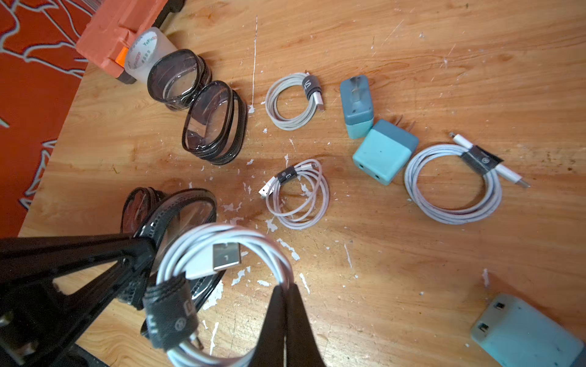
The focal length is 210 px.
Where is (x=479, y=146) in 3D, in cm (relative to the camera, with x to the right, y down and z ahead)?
(17.5, -2.7, 18.6)

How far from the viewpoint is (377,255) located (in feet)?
0.632

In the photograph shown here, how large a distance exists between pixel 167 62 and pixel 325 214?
35.5 cm

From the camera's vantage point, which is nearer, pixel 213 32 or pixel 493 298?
pixel 493 298

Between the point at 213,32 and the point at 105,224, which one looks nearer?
the point at 105,224

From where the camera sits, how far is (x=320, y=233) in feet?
0.712

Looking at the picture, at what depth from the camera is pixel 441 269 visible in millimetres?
173

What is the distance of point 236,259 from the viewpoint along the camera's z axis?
0.366 feet

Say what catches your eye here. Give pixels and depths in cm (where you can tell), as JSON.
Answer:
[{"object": "pouch", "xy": [179, 77], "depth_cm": 38.0}, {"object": "white coil", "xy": [222, 241]}, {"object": "clear tape roll", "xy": [143, 50]}]

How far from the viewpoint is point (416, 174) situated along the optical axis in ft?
0.628

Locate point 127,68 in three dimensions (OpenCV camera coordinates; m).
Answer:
(-0.294, -0.190, 0.378)

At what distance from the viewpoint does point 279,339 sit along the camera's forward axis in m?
0.066

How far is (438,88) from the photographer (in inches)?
8.32

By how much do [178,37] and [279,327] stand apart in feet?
1.746

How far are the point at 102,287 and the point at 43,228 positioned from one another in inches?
18.41

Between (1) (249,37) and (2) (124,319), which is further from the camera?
(1) (249,37)

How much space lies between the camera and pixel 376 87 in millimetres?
237

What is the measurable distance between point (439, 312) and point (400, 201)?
0.288ft
